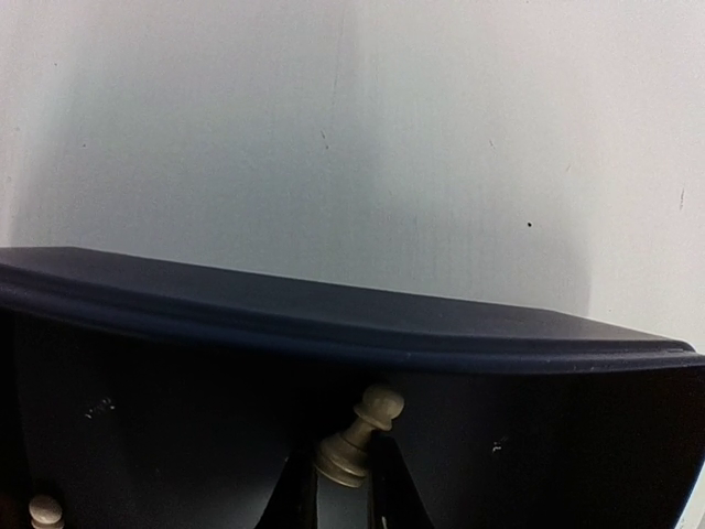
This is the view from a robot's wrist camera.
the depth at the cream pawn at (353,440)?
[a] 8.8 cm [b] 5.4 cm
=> [a]
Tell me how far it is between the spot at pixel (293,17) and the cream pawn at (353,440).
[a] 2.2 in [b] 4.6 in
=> [b]
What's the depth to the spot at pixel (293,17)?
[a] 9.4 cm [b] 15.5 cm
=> [a]
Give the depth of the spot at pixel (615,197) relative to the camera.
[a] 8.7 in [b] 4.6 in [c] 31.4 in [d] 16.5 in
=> [b]
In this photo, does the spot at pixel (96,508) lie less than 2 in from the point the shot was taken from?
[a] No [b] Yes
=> [a]
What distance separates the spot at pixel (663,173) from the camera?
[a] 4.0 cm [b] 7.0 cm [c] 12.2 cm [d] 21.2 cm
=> [c]
